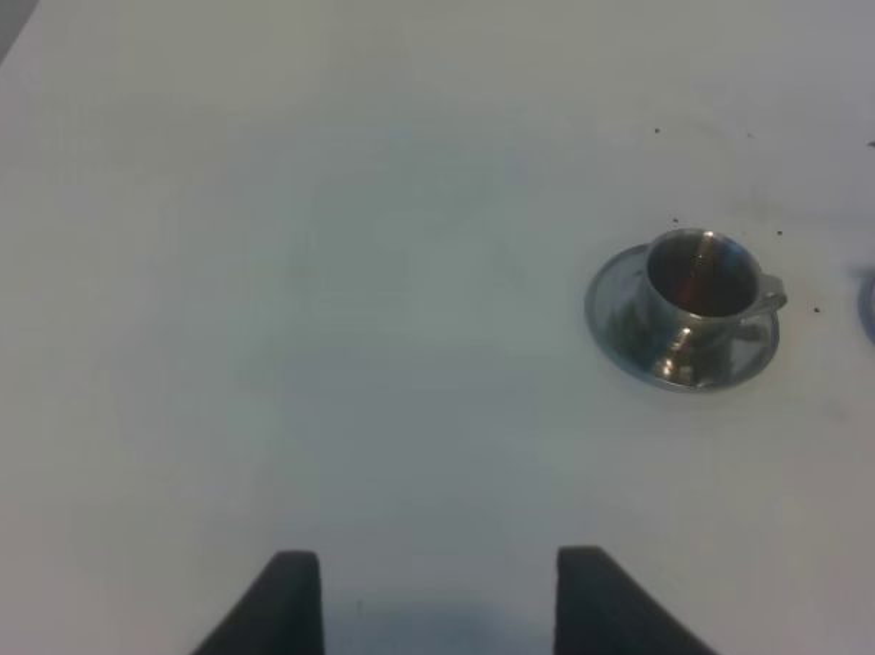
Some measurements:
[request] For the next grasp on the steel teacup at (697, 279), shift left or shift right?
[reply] Right.
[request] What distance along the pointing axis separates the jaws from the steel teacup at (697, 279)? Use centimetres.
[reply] Around 28.6 centimetres.
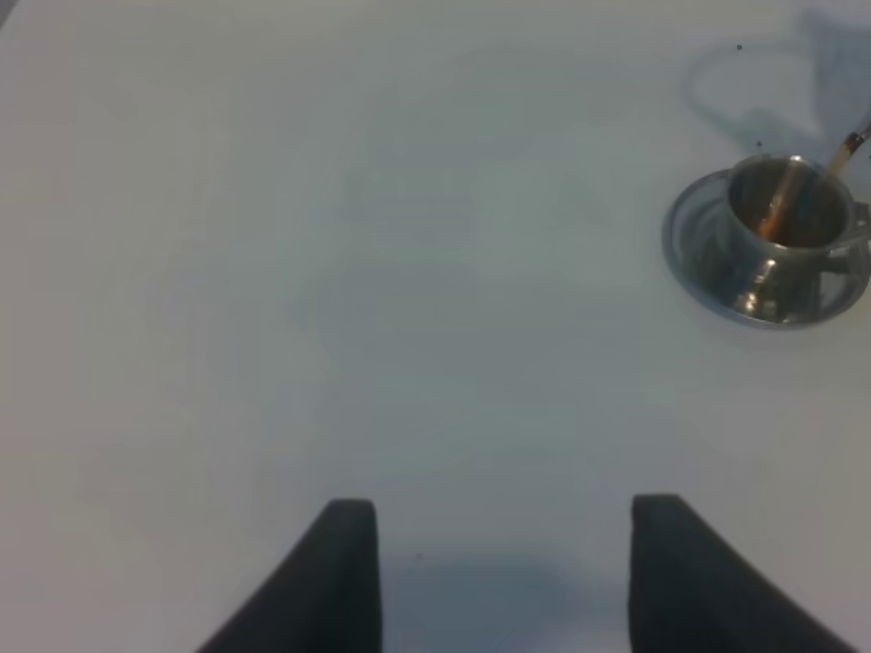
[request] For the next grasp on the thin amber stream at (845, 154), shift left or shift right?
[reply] Right.
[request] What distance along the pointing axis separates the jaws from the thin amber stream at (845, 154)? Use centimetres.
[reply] Around 34.5 centimetres.
